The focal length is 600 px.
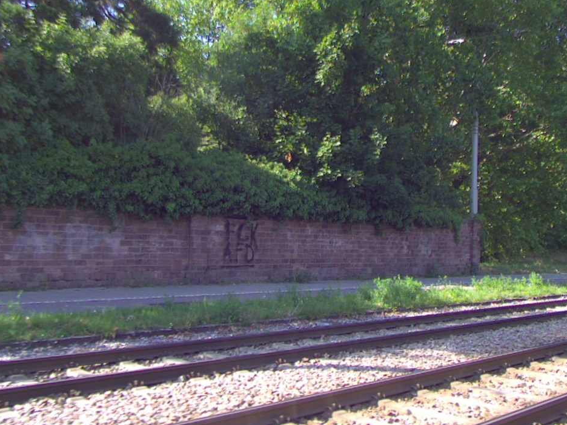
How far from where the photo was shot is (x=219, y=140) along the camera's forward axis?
67.1 ft

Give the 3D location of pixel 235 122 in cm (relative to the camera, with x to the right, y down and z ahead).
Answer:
(-154, -276, 1933)

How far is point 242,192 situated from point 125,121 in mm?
3850

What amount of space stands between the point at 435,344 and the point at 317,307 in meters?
3.80

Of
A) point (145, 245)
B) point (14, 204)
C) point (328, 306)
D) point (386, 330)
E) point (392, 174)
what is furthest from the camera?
point (392, 174)

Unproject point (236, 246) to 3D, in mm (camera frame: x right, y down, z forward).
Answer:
(-1412, 970, 17870)

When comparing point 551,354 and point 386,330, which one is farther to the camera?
point 386,330

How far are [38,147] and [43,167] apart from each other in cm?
55

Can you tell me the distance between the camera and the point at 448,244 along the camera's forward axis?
83.1ft

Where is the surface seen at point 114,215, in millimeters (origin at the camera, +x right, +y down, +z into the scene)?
(-4229, 81, 14863)

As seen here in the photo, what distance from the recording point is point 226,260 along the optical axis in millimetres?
17636

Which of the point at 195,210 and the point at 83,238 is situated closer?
the point at 83,238

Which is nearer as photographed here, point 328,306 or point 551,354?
point 551,354

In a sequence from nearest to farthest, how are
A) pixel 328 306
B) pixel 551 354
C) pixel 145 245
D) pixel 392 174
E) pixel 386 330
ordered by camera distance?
pixel 551 354
pixel 386 330
pixel 328 306
pixel 145 245
pixel 392 174

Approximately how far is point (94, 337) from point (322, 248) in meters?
12.4

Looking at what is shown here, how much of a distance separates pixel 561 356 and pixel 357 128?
1274cm

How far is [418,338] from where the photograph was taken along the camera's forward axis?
903 centimetres

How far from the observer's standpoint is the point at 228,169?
56.5 ft

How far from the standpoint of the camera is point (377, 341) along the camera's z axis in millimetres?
8389

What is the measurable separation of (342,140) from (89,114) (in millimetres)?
11139

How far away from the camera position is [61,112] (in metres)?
14.7

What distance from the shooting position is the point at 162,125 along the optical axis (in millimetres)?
17329

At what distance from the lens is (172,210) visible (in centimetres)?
1571
